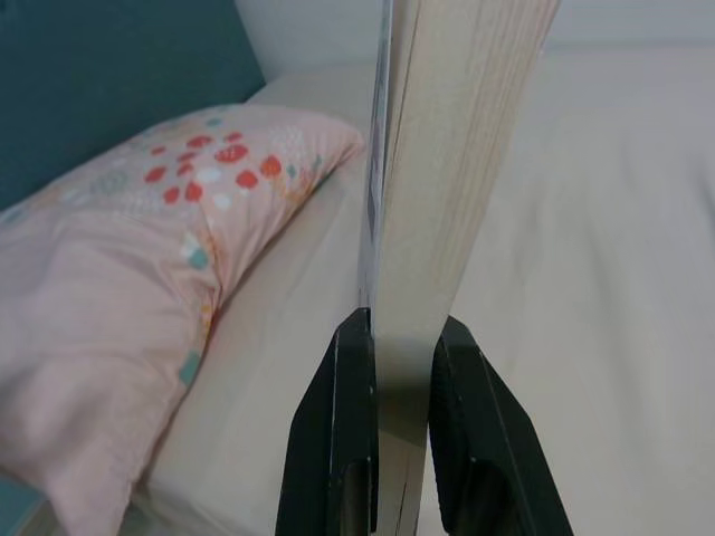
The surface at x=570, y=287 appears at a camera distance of 433 mm.
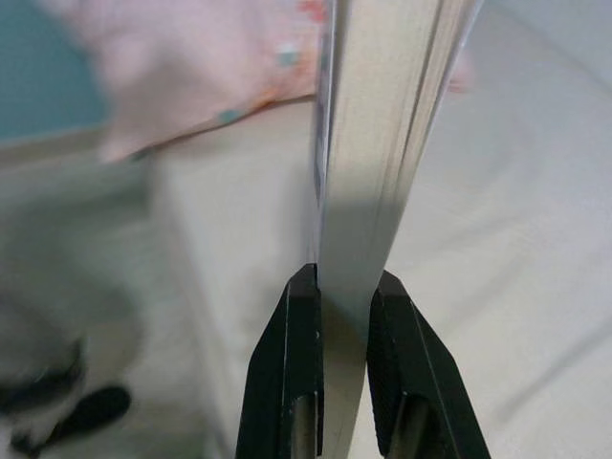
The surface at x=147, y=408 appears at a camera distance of 804 mm.
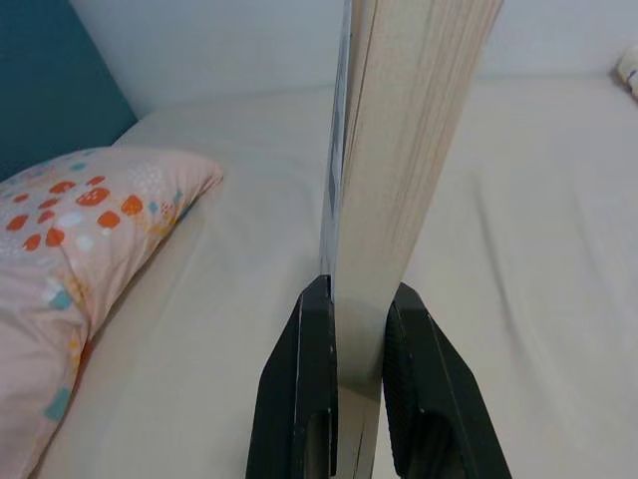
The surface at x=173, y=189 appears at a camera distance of 666 mm.
